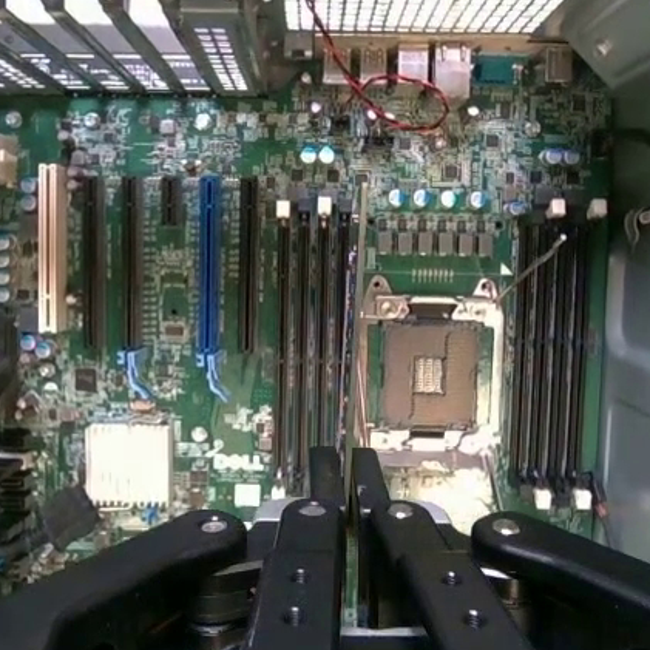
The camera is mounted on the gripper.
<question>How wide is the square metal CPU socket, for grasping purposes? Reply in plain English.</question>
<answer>About 1.9 inches.</answer>
